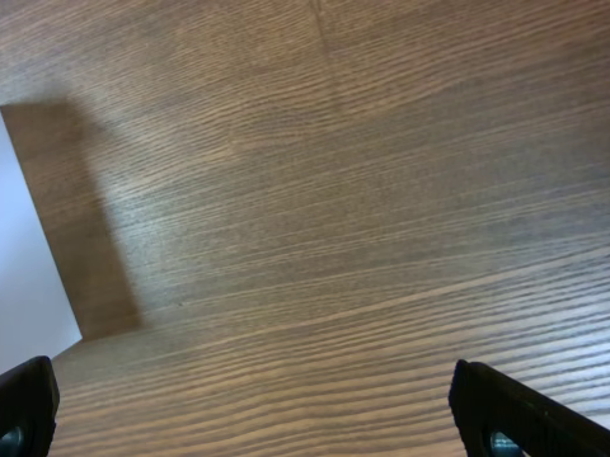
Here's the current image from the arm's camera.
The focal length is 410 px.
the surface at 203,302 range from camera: 293 mm.
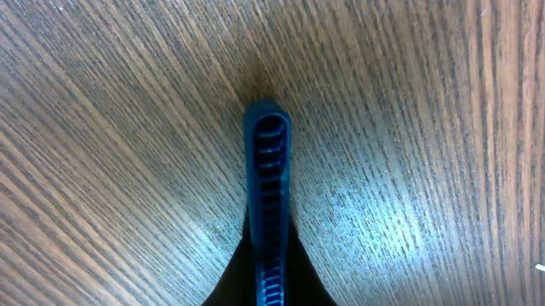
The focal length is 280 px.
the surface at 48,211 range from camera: 91 mm.
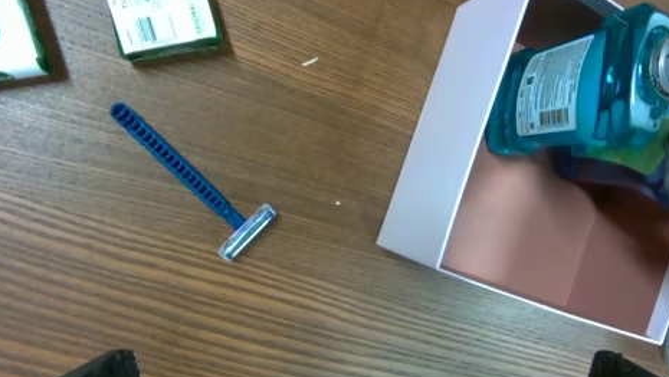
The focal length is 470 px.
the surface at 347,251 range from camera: 333 mm.
